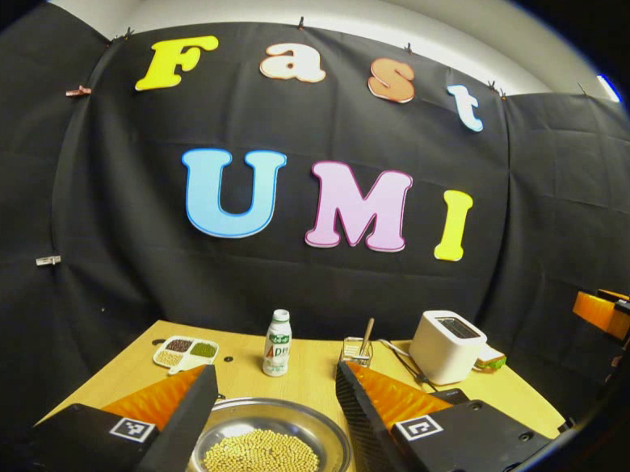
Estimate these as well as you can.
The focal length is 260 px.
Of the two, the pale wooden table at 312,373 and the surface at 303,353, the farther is the surface at 303,353.
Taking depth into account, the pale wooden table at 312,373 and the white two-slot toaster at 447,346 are 355 mm apart.
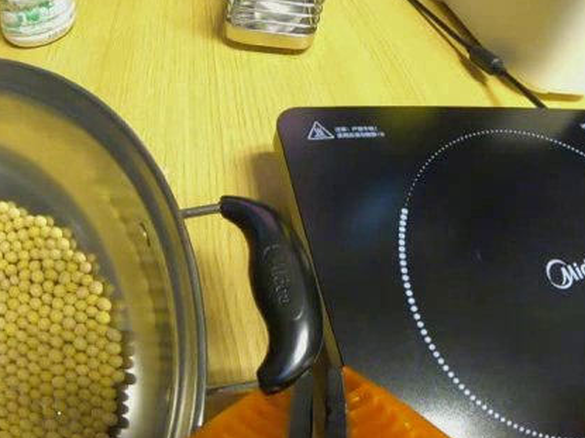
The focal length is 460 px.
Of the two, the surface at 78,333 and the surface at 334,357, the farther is the surface at 78,333.
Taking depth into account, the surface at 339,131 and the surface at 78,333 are 167 mm apart.
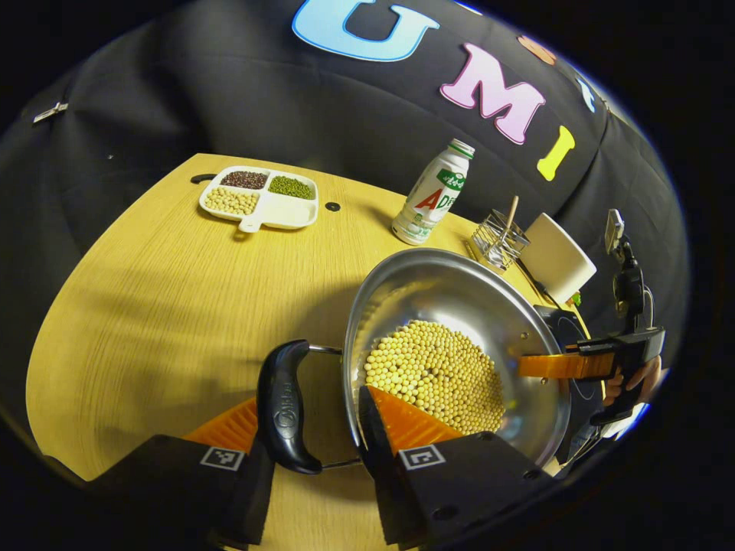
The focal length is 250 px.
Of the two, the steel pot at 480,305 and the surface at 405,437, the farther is the steel pot at 480,305.
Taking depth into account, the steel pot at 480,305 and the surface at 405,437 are 233 mm apart.
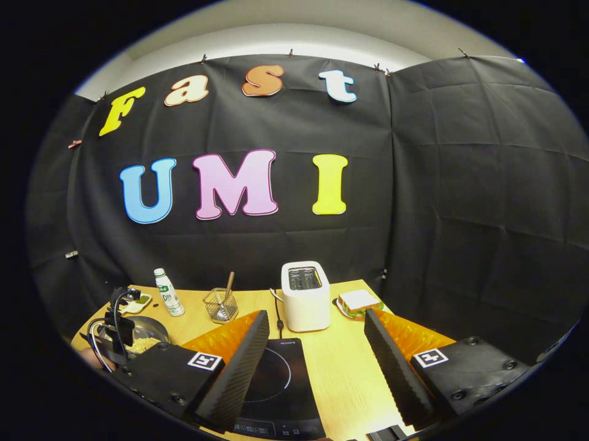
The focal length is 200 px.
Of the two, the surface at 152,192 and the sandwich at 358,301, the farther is the surface at 152,192.
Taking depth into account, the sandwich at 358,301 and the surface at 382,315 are 509 mm apart.
